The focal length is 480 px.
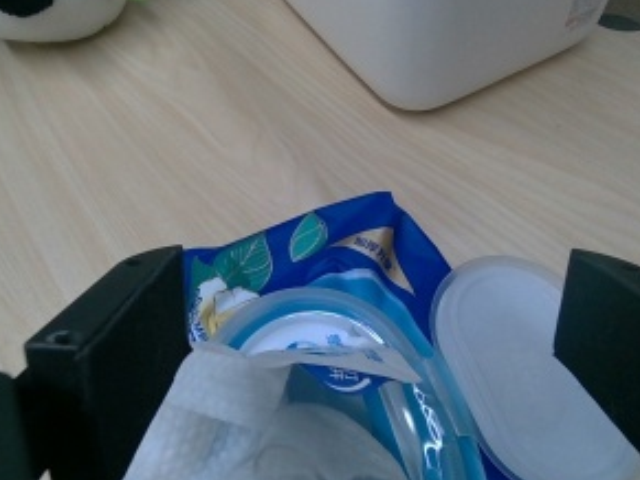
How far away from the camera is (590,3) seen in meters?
0.283

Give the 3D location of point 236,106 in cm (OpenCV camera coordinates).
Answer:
(-5.7, -9.0, 32.3)

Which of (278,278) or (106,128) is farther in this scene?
(106,128)

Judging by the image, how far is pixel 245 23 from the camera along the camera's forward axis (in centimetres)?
37.7

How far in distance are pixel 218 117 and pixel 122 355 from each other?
10.58 inches

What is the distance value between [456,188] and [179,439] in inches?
7.73

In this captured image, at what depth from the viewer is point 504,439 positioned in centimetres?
15.3

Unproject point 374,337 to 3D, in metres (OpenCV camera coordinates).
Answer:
(0.019, 0.033, 0.164)

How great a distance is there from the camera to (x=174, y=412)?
5.34 inches

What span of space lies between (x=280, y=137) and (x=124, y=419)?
248 mm

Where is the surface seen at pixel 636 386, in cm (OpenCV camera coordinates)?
(5.2, 2.4, 7.7)

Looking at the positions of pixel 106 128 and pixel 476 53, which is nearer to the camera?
pixel 476 53

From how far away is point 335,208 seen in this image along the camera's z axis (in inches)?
8.23

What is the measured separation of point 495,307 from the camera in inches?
7.03

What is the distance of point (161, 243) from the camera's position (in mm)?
269

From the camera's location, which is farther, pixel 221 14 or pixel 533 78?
pixel 221 14

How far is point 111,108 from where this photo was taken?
0.336 meters

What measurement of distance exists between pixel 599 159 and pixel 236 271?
216 millimetres

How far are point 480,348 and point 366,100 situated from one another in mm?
197

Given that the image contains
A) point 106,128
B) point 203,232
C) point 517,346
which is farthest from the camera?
point 106,128

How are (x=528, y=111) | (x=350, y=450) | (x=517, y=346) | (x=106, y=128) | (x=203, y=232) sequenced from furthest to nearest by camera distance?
(x=106, y=128) → (x=528, y=111) → (x=203, y=232) → (x=517, y=346) → (x=350, y=450)

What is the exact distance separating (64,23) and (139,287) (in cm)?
35.9

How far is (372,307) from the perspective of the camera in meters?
0.173
